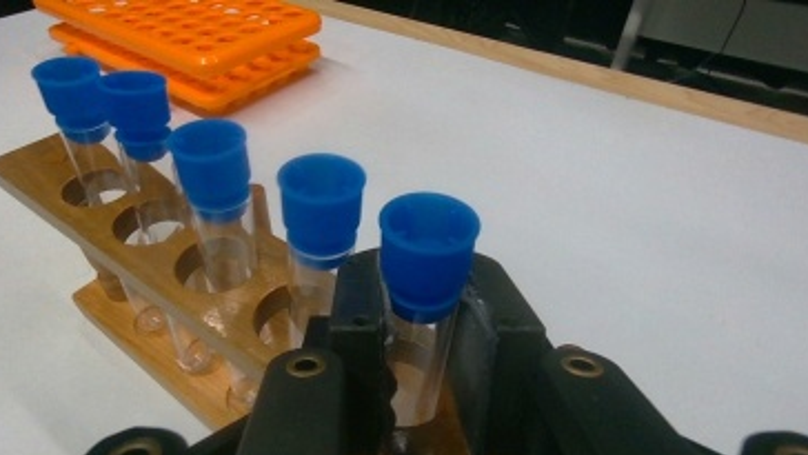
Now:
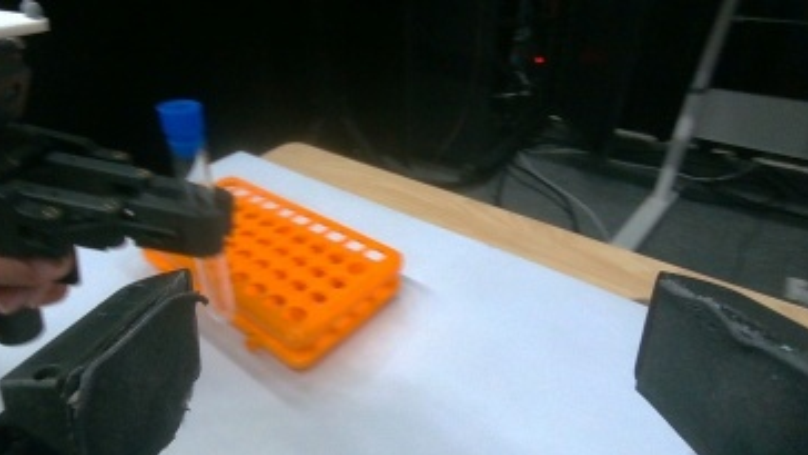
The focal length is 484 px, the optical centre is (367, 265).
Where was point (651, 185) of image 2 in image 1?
hidden
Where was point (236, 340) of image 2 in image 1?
hidden
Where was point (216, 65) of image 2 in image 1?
out of view
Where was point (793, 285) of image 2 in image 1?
hidden
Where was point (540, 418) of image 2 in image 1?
[446, 148]
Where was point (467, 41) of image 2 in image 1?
out of view
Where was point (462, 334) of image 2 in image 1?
[379, 95]
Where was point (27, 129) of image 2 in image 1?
out of view
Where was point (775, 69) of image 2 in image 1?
out of view
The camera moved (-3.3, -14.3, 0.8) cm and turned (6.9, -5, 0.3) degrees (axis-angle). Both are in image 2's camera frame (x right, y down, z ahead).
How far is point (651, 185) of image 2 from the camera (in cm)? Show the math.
In image 1: hidden, so can't triangulate
Estimated depth ≈ 175.2 cm
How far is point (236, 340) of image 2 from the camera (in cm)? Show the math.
In image 1: hidden, so can't triangulate
Estimated depth ≈ 39.6 cm
